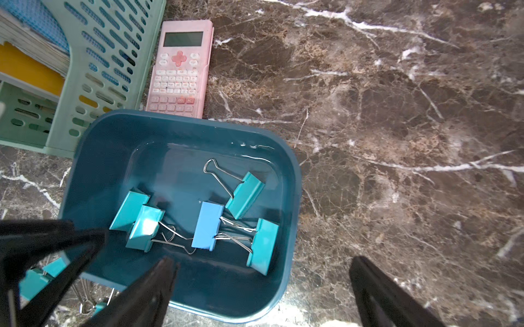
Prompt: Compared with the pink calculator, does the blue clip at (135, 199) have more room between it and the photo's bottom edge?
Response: no

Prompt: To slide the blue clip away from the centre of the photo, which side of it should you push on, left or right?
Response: right

